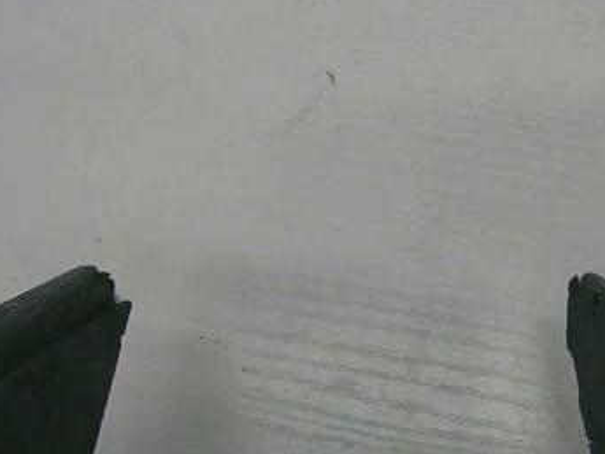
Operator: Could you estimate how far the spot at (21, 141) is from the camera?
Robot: I'd estimate 21.9cm.
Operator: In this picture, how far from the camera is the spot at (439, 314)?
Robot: 18.0cm or so.
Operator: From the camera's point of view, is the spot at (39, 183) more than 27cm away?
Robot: no
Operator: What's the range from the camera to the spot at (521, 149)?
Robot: Close to 18.9cm.
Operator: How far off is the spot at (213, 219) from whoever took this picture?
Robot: Somewhere near 19.9cm.
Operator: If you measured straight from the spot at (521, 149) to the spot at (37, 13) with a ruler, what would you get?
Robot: Looks like 14.9cm.
